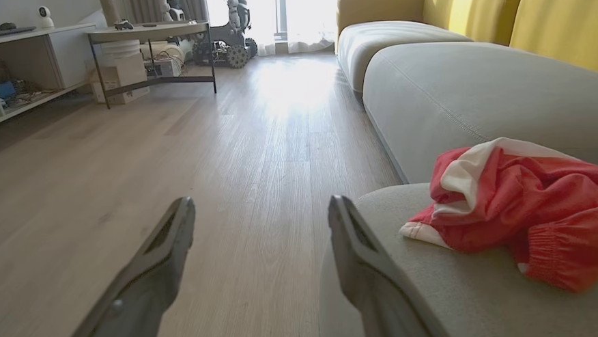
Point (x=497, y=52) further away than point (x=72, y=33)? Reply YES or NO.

NO

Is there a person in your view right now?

No, I don't see any person.

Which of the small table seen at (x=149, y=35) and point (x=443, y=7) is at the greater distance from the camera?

point (x=443, y=7)

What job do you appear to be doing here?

I seem to be tidying up, perhaps about to pick up the red and white garment.

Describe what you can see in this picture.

My two dark gripper fingers are over a wood-look floor, with a crumpled red and white garment on a grey and yellow sofa to the right, and a low table, a white cabinet and wheeled machines further back.

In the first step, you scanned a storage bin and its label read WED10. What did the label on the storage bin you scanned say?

The label said WED10.

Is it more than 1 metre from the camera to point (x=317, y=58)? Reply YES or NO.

YES

